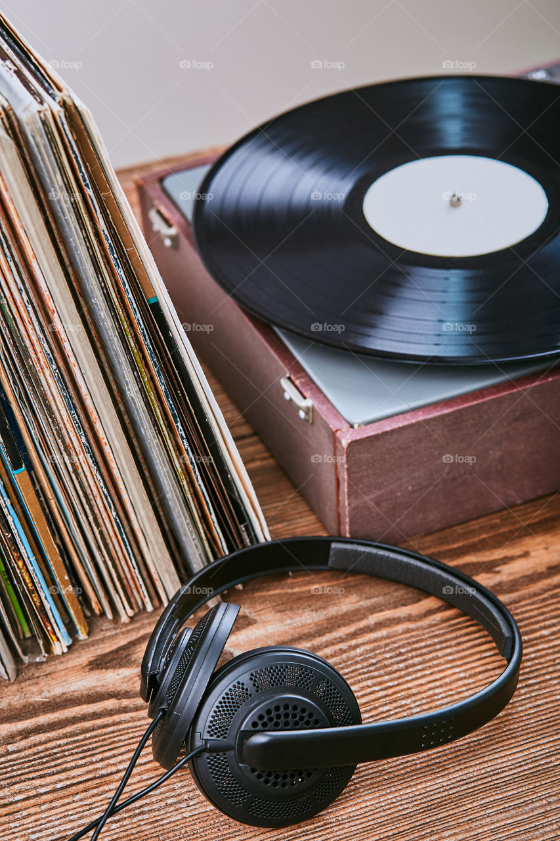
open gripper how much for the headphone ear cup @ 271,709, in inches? Roughly 2.9 inches.
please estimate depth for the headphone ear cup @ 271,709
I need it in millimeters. 520 millimeters from the camera.
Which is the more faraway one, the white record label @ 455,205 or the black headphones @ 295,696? My answer is the white record label.
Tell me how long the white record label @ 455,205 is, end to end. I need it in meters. around 0.102 meters
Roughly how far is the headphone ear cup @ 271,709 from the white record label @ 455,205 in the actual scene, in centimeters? Looks like 32.4 centimeters.
